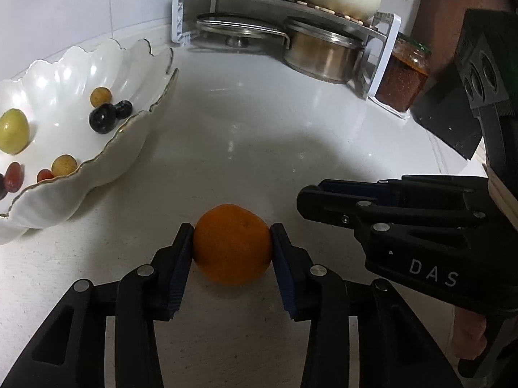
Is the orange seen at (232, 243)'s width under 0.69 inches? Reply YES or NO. NO
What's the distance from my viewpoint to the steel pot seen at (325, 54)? approx. 12.5 inches
